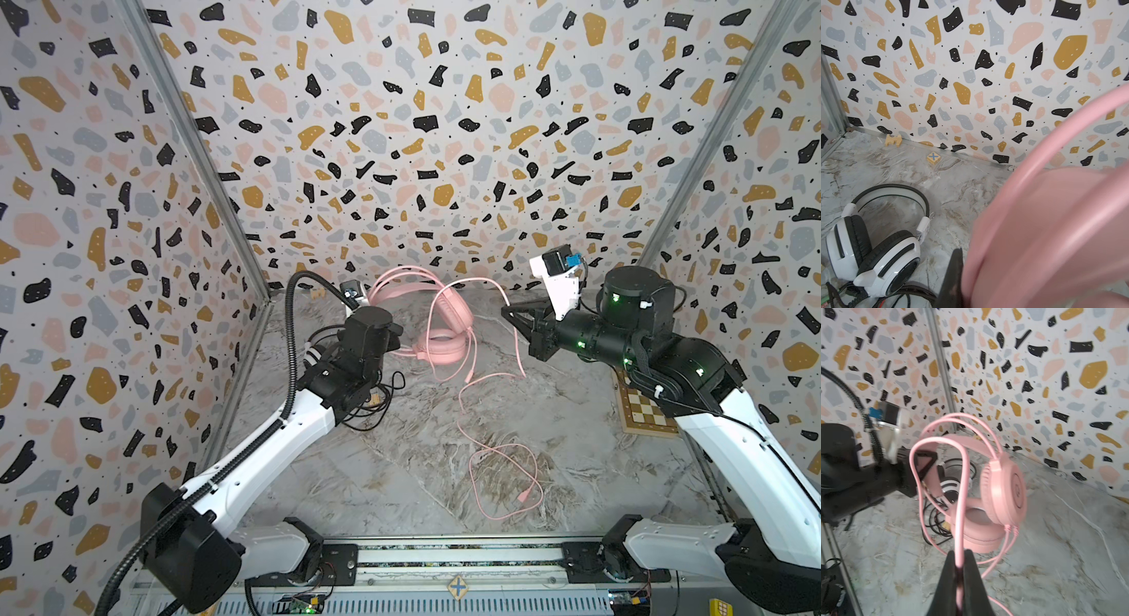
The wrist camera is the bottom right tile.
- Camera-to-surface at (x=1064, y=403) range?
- The camera is 21.6 in from the surface at (x=1064, y=403).
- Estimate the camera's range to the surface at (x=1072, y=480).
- Approximately 26.1 in.
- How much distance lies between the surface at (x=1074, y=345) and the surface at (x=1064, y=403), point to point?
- ~5.7 in
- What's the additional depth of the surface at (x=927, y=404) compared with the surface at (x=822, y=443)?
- That's about 24.9 in.
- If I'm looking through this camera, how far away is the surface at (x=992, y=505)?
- The depth is 10.0 in.
